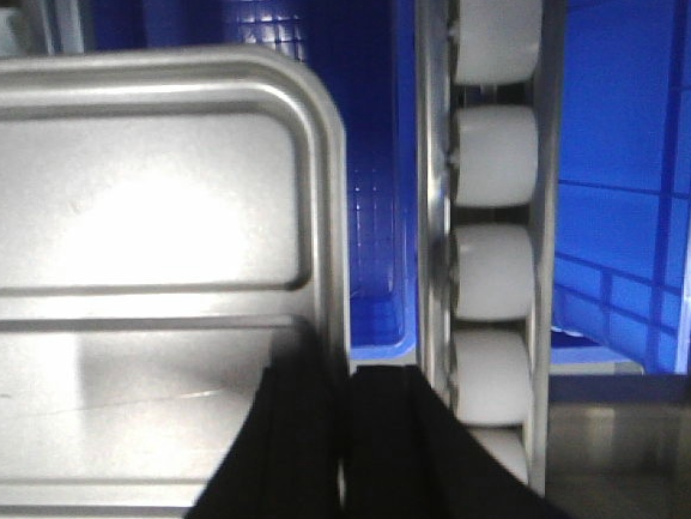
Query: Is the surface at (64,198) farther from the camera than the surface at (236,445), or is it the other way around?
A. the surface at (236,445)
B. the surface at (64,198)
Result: B. the surface at (64,198)
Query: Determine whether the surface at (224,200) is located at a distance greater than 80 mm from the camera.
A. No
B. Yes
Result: B. Yes
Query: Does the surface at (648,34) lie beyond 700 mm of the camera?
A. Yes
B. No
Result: B. No
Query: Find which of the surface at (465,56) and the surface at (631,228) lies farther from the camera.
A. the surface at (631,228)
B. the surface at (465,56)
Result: A. the surface at (631,228)
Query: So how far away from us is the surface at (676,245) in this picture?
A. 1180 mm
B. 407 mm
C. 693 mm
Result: B. 407 mm
